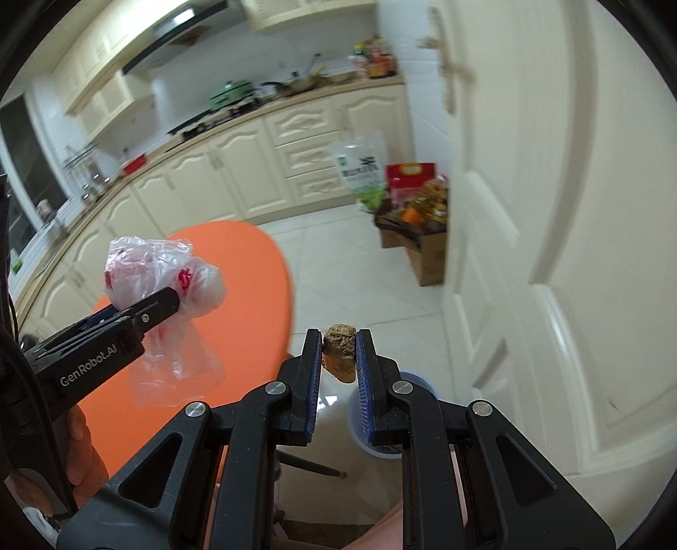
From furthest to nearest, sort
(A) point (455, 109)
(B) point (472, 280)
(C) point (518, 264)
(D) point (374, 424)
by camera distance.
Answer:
1. (B) point (472, 280)
2. (A) point (455, 109)
3. (C) point (518, 264)
4. (D) point (374, 424)

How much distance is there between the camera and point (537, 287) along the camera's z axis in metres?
0.274

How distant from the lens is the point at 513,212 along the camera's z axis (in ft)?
1.072

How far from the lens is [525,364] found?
0.303 meters

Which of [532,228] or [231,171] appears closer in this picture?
[532,228]

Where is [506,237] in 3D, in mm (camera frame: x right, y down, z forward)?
(273, -56, 353)

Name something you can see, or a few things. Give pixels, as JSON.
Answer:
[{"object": "blue-rimmed round container", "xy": [381, 449]}]

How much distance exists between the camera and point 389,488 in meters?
0.632

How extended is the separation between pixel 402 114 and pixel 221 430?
1605 mm

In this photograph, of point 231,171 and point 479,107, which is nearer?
point 479,107

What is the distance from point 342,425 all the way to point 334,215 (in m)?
1.297

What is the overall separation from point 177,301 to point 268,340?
0.149 metres

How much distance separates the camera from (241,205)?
177.9 centimetres

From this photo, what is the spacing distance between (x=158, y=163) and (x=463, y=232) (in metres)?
1.971

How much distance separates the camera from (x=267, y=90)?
4.842 ft

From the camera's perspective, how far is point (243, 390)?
242 mm

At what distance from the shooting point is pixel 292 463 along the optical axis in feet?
1.570

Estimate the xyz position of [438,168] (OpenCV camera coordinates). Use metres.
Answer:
(0.464, -0.472, 1.057)
